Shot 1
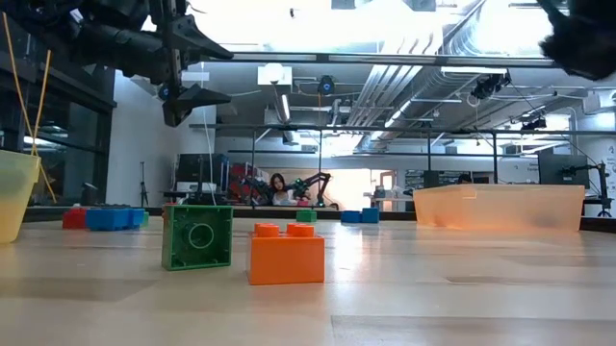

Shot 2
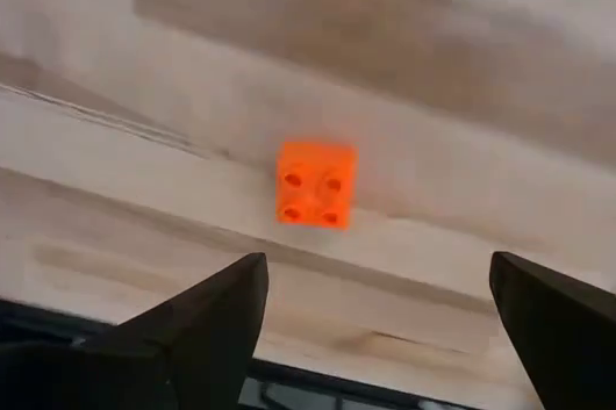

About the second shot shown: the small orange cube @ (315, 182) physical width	0.03 metres
